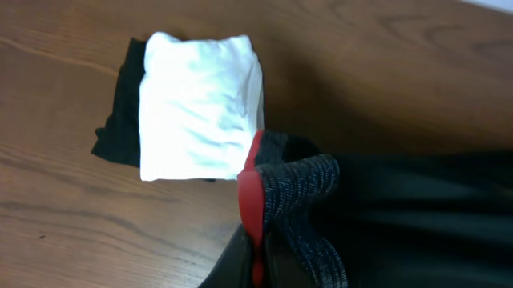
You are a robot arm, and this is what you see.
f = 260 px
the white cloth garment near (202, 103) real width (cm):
18.8
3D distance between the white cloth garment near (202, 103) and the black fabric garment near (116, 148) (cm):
14.0
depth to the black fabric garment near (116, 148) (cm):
37.6
